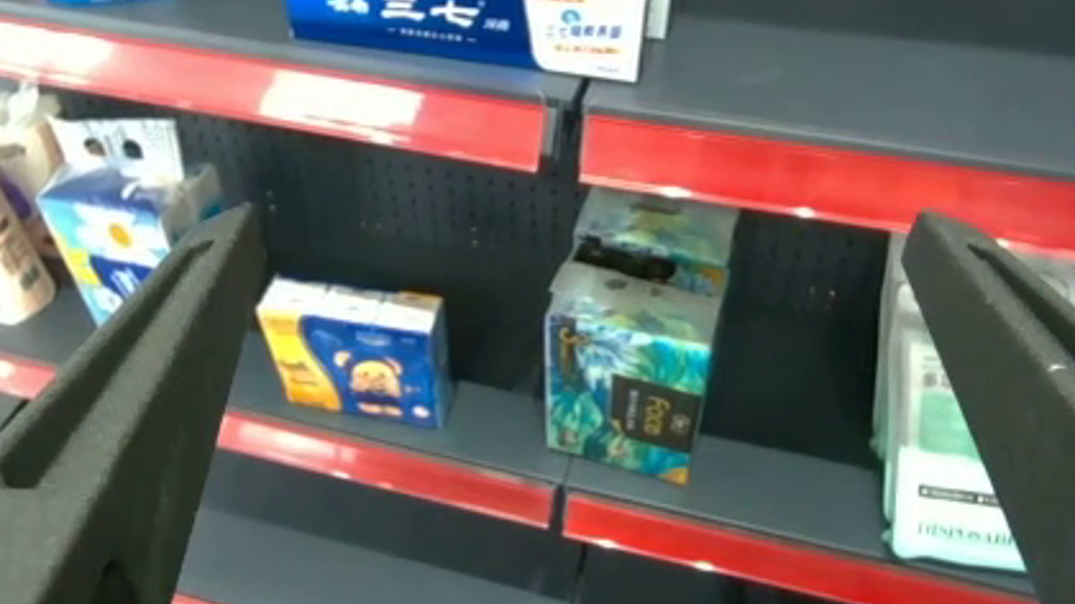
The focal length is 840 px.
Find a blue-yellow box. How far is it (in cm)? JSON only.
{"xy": [357, 354], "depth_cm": 74.3}
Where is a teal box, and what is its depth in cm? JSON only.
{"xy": [636, 351], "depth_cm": 65.9}
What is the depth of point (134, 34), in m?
0.54
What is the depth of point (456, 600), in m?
1.05
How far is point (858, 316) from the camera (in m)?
0.93
